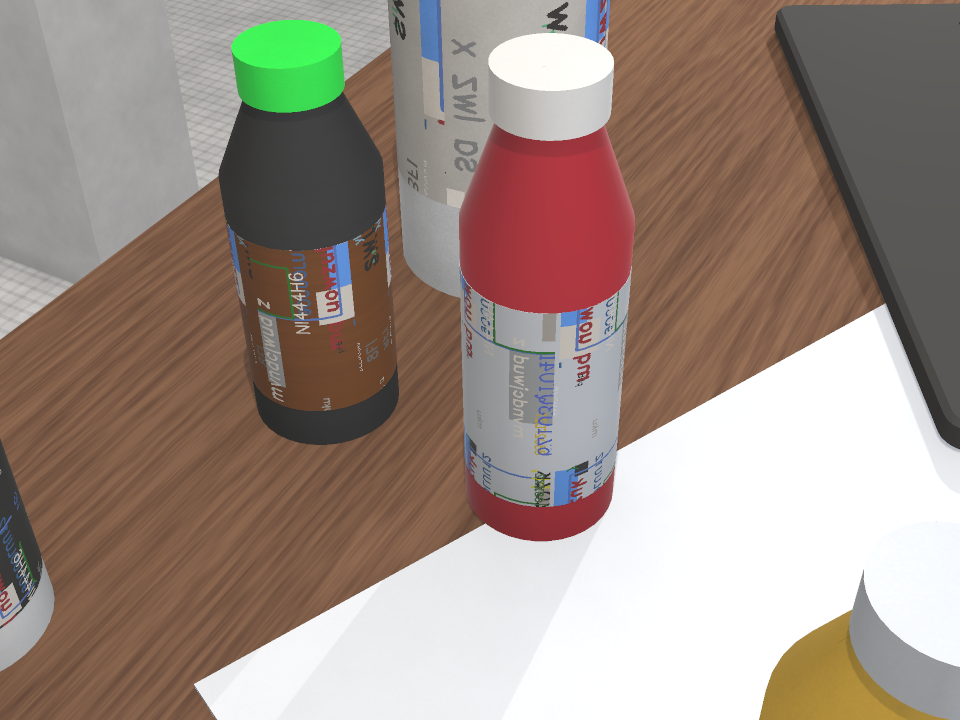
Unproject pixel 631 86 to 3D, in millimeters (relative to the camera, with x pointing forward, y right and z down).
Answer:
(594, 72, -130)

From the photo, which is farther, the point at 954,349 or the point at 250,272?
the point at 954,349

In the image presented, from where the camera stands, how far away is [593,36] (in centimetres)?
41.5

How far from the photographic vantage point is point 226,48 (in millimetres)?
2359

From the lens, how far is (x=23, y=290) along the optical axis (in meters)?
1.780

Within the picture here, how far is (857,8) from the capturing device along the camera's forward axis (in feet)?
2.053

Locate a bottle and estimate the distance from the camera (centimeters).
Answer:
[544, 292], 31.4 centimeters

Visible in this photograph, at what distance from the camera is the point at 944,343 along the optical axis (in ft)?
1.390

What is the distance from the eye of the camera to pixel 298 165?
347 millimetres

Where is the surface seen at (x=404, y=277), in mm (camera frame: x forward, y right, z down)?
(479, -29, -32)

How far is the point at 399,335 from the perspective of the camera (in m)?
0.452

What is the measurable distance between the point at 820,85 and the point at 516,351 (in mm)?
302

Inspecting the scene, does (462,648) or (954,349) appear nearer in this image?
(462,648)

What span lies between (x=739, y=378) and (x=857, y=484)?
0.196 feet

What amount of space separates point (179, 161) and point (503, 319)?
1.570 meters

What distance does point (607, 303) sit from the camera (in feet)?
1.061

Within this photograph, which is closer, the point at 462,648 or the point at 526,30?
the point at 462,648

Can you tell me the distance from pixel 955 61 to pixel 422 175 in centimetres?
28.7
